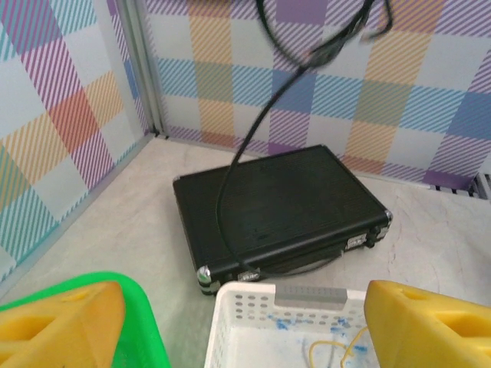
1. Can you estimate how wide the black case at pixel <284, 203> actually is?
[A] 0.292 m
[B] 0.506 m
A
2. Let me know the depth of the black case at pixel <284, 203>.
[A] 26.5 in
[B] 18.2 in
B
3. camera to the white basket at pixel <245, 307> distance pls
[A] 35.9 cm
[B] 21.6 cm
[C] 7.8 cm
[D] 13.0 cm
A
